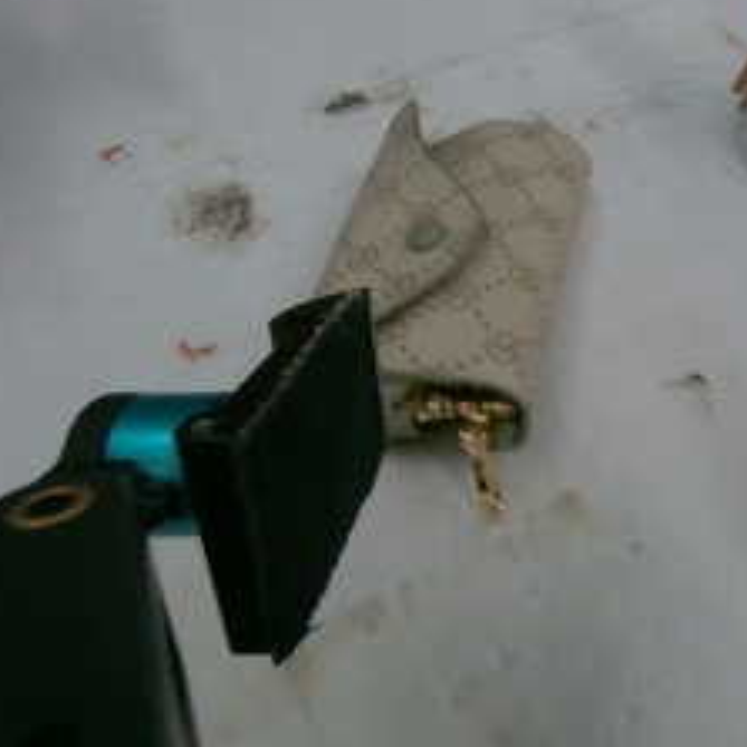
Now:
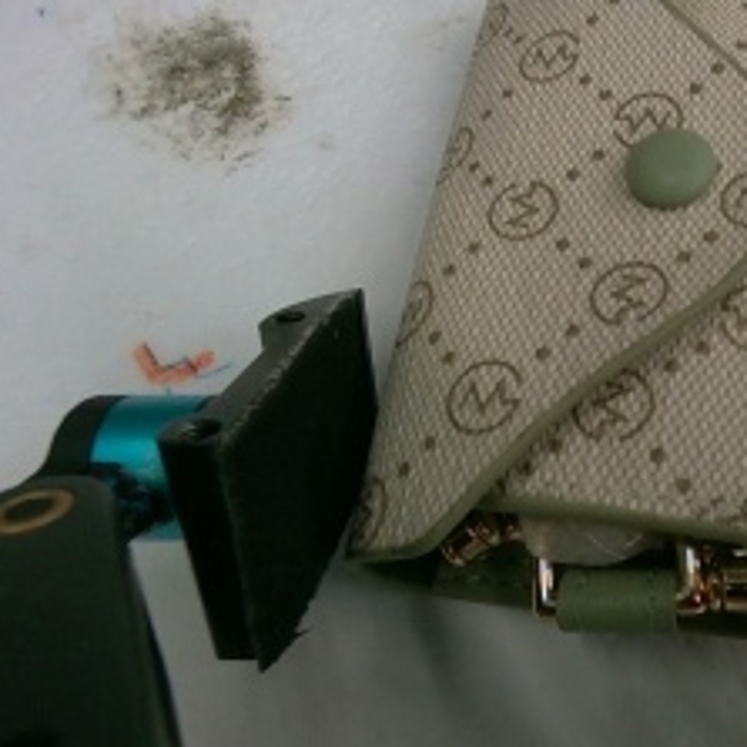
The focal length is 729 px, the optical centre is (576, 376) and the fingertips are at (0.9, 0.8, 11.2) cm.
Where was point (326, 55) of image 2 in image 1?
[290, 199]
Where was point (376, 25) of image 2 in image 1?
[319, 183]
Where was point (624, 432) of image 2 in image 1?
[391, 341]
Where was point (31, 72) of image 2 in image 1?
[131, 213]
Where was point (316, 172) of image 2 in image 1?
[280, 257]
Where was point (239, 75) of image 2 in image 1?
[242, 211]
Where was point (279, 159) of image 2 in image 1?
[260, 251]
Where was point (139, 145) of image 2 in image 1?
[186, 247]
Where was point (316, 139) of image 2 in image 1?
[281, 241]
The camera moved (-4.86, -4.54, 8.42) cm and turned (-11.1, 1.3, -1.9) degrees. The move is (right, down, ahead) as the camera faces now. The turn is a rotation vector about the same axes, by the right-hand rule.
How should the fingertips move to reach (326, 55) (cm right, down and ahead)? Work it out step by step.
Match in image 1: (290, 199)
Lens distortion: small
Corrected for the turn = (290, 199) rotated by (11.1, -1.3, 1.9) degrees = (258, 27)
Parallax in x = 258 − 326 = -68 px
Pixels from centre = 258 − 576 = -318 px
Depth = (focal length × move right − pixels from centre × move ahead) / parallax = (729 × (-4.86) − (-318) × 8.42) / (-68) = (-3542.94 − (-2677.56)) / (-68) = -865.38 / (-68) = 12.7 cm
Right of the camera = (x − centre x) × depth / focal length = (326 − 576) × 12.7 / 729 = -4.4 cm
Down from the camera = (y − centre y) × depth / focal length = (55 − 376) × 12.7 / 729 = -5.6 cm
From the fingertips = (right, down, depth) − fingertips = (-4.4, -5.6, 12.7) − (0.9, 0.8, 11.2) = (-5.3, -6.4, 1.5) cm
Would the fingertips close on that exact spot? no
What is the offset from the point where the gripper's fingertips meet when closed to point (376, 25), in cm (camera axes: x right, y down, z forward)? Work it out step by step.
Match in image 1: (319, 183)
Lens distortion: small
Corrected for the turn = (319, 183) rotated by (11.1, -1.3, 1.9) degrees = (289, 9)
Parallax in x = 289 − 376 = -87 px
Pixels from centre = 289 − 576 = -287 px
Depth = (focal length × move right − pixels from centre × move ahead) / parallax = (729 × (-4.86) − (-287) × 8.42) / (-87) = (-3542.94 − (-2416.54)) / (-87) = -1126.4 / (-87) = 12.9 cm
Right of the camera = (x − centre x) × depth / focal length = (376 − 576) × 12.9 / 729 = -3.5 cm
Down from the camera = (y − centre y) × depth / focal length = (25 − 376) × 12.9 / 729 = -6.2 cm
From the fingertips = (right, down, depth) − fingertips = (-3.5, -6.2, 12.9) − (0.9, 0.8, 11.2) = (-4.4, -7.0, 1.7) cm
Would the fingertips close on that exact spot? no
